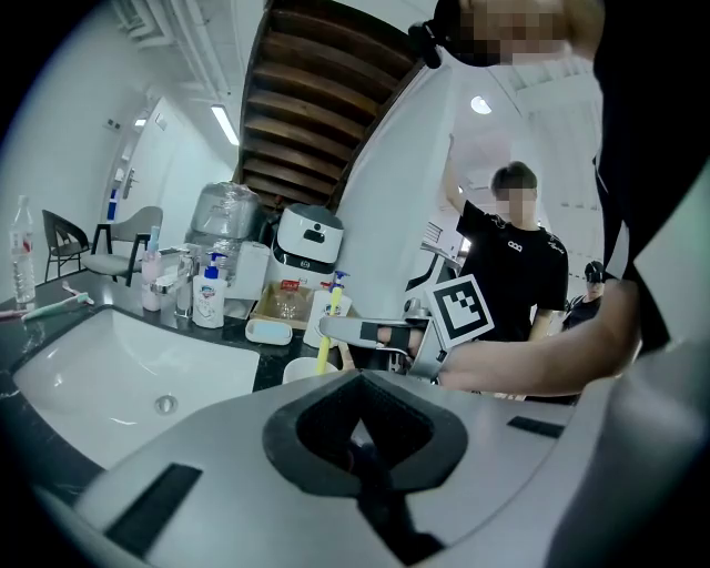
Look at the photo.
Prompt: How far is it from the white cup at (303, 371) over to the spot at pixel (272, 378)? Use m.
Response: Estimated: 0.103 meters.

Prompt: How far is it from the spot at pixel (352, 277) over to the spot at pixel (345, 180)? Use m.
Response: Estimated: 1.384 meters.

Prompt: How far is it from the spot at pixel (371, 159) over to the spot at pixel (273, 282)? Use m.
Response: Estimated: 1.572 meters.

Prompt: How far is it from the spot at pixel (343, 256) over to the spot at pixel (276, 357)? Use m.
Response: Estimated: 1.305 meters.

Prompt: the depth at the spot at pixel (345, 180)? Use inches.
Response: It's 73.4 inches away.

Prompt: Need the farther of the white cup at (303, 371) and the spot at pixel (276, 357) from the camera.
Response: The more distant is the spot at pixel (276, 357).

